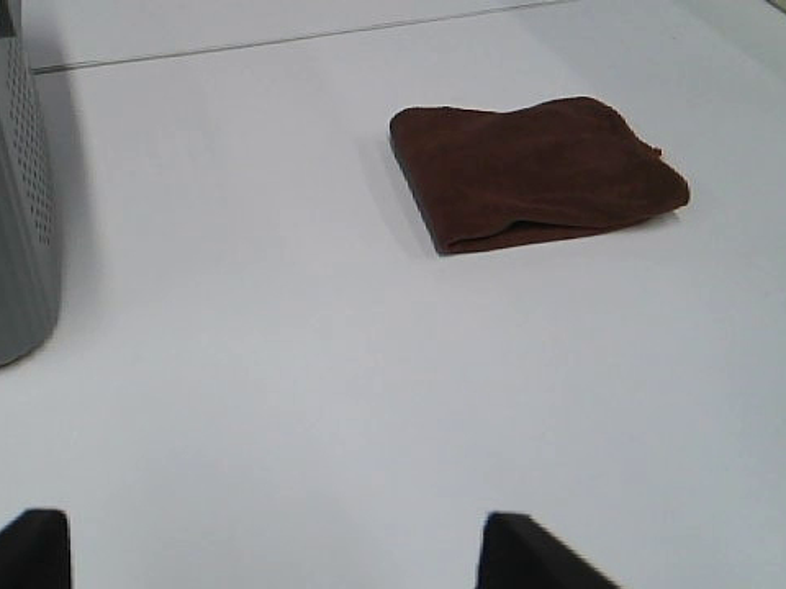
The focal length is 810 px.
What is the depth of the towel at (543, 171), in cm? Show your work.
Actual span ≈ 18.0 cm
Endpoints: (408, 183), (664, 161)
Span in pixels = sqrt((664 - 408)^2 + (183 - 161)^2) = 257 px
Depth = focal length * actual span / span in pixels = 810 * 18.0 / 257 = 56.7 cm
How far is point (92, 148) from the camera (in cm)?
60.5
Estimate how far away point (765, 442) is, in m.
0.436
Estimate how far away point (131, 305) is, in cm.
50.1
